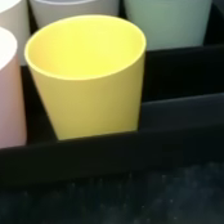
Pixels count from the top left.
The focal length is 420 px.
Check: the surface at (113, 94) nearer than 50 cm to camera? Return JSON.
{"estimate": true}
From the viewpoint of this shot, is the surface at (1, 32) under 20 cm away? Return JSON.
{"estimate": false}
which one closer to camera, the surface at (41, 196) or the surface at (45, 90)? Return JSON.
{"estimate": "surface at (45, 90)"}
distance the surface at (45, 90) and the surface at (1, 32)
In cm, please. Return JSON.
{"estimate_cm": 6}
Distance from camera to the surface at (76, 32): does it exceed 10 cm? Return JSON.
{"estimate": true}
